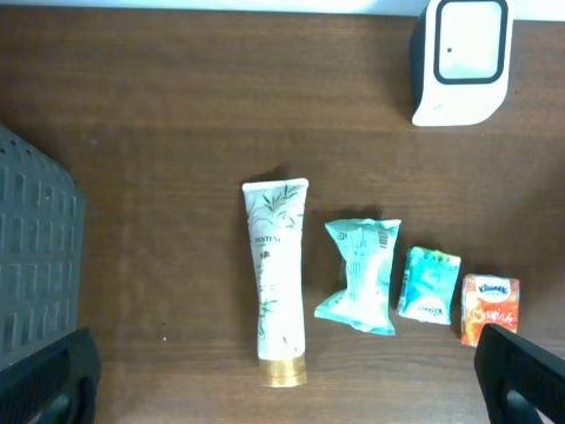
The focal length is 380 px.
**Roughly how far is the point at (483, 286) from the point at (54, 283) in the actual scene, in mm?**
It comes to 440 mm.

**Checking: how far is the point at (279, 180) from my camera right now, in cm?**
That's 44.7 cm.

